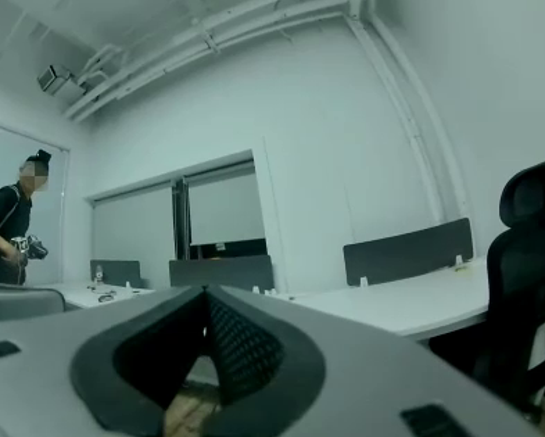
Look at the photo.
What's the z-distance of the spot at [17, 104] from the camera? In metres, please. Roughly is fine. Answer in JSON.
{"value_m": 0.95}

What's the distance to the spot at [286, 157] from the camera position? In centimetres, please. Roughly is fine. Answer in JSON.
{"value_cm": 147}

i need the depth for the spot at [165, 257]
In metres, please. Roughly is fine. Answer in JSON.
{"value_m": 1.74}

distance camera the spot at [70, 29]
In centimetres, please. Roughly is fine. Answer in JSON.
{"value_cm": 108}

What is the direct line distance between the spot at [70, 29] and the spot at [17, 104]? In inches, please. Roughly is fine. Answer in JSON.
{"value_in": 45}

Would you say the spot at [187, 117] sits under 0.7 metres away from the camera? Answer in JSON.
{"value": false}

